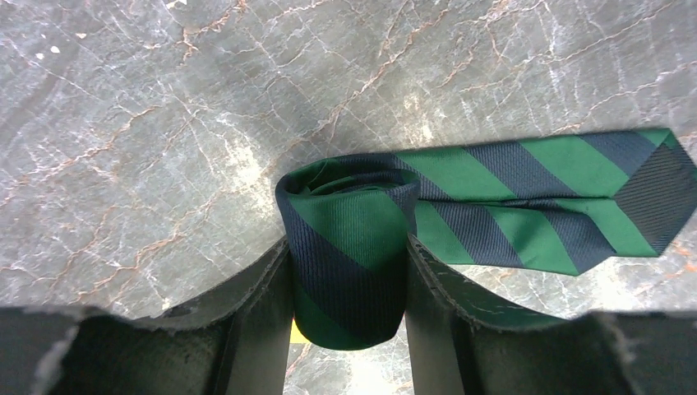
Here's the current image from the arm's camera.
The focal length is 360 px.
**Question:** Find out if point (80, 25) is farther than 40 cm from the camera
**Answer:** No.

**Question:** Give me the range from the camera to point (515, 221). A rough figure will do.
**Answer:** 19 cm.

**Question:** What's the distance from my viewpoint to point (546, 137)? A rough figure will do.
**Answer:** 19 cm.

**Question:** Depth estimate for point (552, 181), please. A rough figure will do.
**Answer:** 19 cm.

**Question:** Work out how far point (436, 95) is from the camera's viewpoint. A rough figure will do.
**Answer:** 18 cm.

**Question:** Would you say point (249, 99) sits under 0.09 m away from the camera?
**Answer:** No.

